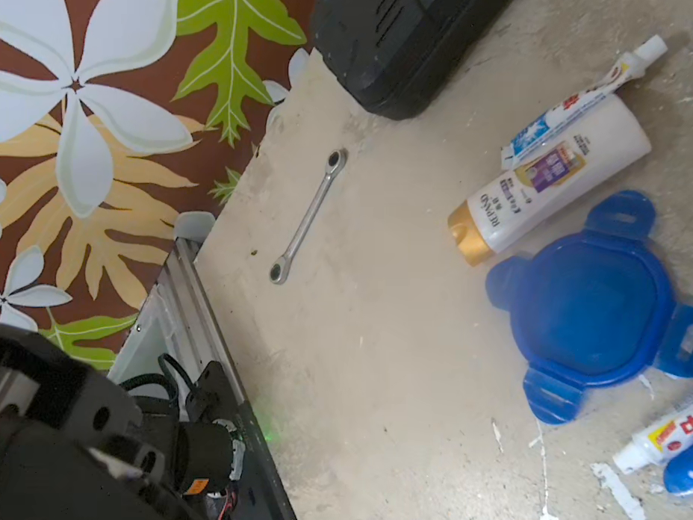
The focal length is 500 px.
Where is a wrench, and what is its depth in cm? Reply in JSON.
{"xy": [279, 272], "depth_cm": 51.6}
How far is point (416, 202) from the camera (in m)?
0.405
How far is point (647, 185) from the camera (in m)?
0.286
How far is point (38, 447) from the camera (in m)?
0.113
